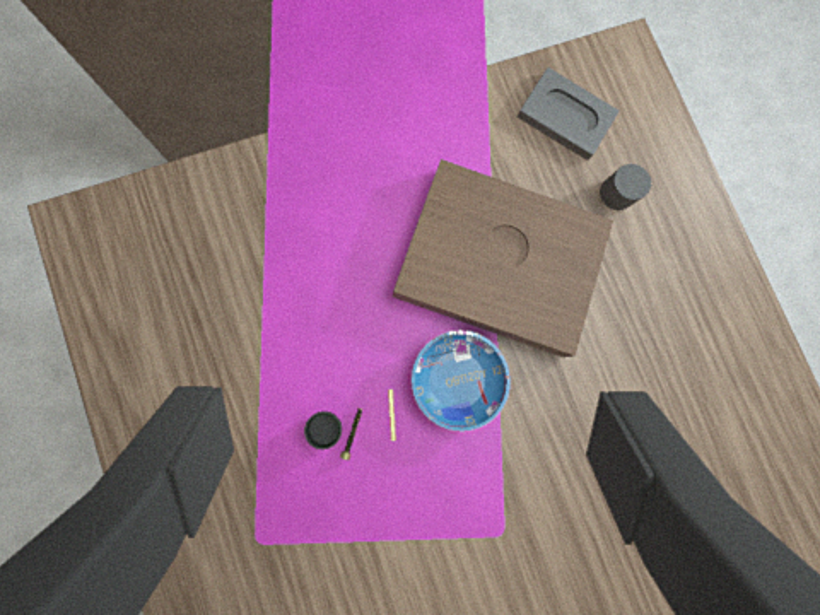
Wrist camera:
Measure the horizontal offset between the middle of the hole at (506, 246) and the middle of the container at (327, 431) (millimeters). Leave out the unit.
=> 217
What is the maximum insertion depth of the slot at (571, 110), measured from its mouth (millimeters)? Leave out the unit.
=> 5
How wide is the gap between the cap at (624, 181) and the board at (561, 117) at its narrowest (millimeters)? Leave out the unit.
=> 25
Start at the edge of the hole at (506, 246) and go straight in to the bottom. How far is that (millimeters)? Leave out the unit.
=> 4
